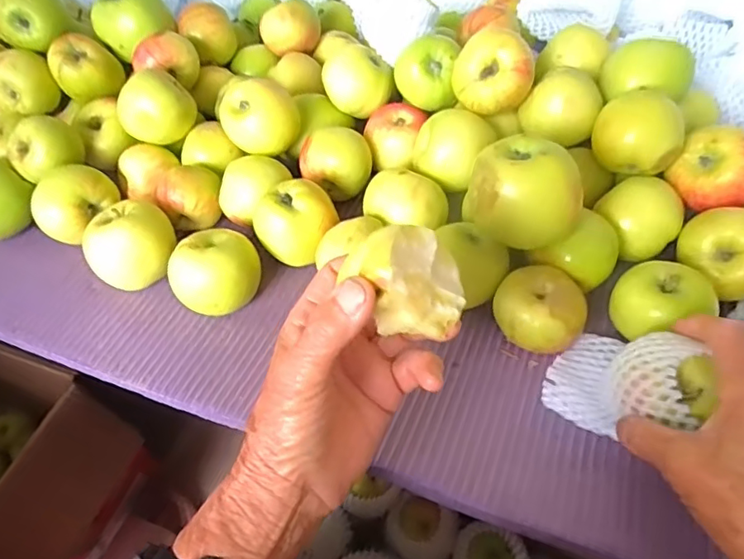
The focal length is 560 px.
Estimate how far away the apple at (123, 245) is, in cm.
44.0
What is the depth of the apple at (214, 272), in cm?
42.1
